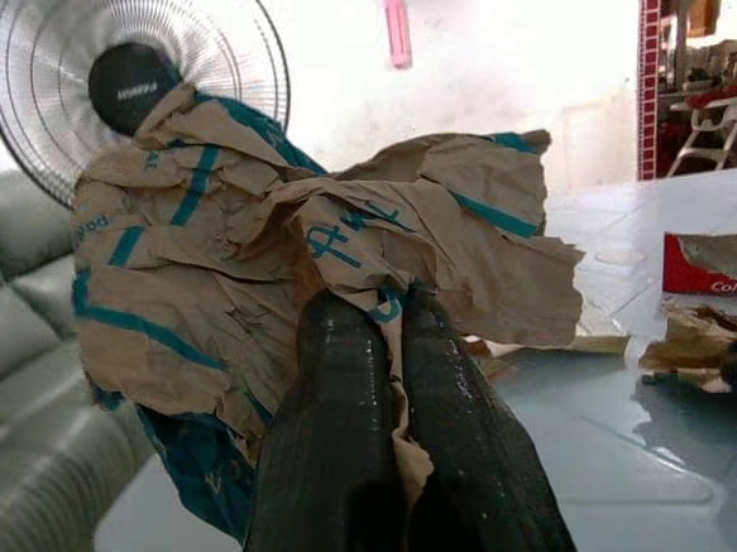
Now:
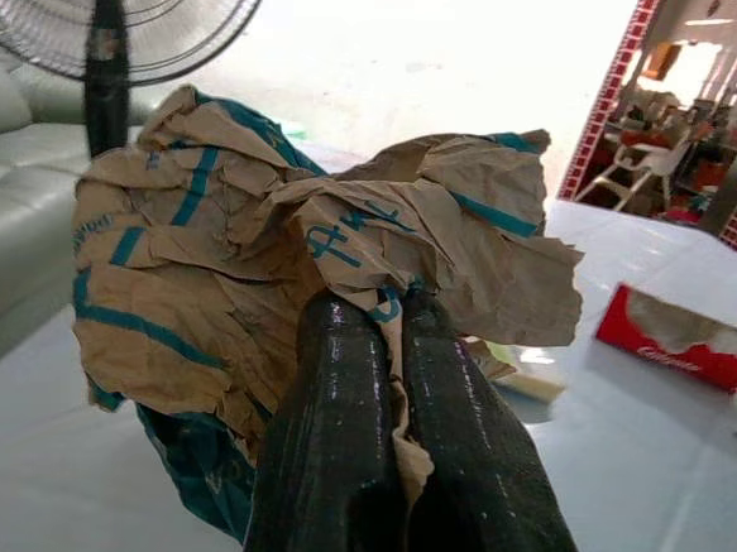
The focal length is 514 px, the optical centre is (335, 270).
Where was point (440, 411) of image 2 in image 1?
on the gripper
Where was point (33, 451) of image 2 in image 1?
hidden
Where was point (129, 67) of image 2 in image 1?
hidden
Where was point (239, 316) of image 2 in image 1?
moved
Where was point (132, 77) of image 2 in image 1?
hidden
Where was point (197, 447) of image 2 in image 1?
on the gripper
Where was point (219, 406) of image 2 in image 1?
on the gripper
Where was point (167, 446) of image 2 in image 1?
on the gripper
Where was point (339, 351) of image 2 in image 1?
on the gripper
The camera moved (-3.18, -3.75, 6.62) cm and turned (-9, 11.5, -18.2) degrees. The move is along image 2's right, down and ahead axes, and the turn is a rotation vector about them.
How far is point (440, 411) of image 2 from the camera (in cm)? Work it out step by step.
Same point in image 1: it moves with the camera, so can't triangulate
Depth by eye: about 6.4 cm
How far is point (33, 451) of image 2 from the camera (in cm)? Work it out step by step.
Same point in image 1: hidden, so can't triangulate
Depth by eye: about 21.5 cm
